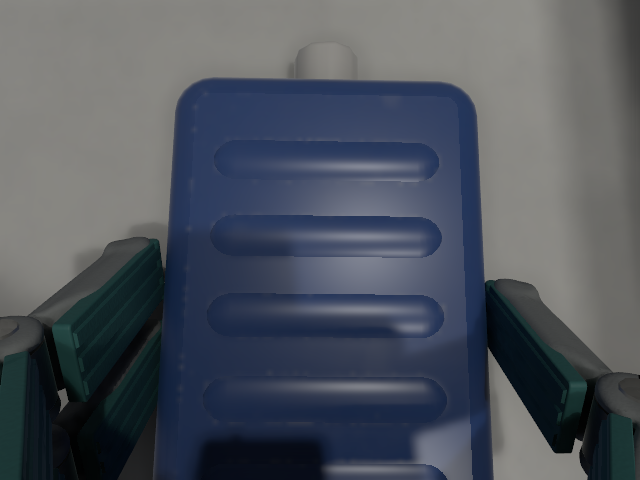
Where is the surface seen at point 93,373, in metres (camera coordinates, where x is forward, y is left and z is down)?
(0.096, 0.046, 0.027)

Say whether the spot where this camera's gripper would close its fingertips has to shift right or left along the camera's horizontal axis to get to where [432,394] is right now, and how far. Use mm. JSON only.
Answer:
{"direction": "right", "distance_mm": 28}

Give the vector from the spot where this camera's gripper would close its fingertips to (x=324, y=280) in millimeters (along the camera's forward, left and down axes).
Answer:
(-2, 0, -13)

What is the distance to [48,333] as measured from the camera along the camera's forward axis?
94 millimetres

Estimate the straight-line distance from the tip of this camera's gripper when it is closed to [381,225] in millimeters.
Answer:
32

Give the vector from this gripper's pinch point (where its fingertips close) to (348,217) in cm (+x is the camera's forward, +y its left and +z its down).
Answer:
(0.1, -0.7, -3.0)

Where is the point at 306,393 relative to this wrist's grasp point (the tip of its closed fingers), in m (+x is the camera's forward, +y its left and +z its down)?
(-0.007, 0.005, 0.016)

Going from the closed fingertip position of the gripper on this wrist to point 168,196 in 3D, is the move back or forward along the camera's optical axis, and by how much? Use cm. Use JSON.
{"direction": "forward", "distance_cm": 3.6}

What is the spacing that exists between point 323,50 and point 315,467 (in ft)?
0.394

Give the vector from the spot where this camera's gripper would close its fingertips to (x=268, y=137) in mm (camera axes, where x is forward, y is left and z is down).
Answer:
(4, 16, -53)

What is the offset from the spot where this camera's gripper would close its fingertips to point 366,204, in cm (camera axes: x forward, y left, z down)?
(0.2, -1.2, -3.4)

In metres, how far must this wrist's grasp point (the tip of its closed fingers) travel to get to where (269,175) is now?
0.045

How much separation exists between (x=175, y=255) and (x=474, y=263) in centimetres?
8.3

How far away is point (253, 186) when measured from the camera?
0.133 metres

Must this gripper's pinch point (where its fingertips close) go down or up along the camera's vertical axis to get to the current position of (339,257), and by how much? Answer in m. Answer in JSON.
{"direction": "up", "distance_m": 0.019}

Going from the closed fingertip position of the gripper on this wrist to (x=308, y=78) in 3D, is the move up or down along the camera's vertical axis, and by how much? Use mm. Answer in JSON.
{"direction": "up", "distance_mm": 74}

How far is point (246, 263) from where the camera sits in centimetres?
12.9

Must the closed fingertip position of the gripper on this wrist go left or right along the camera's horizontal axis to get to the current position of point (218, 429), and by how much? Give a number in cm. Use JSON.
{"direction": "left", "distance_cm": 2.7}

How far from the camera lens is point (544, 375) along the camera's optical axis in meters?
0.101
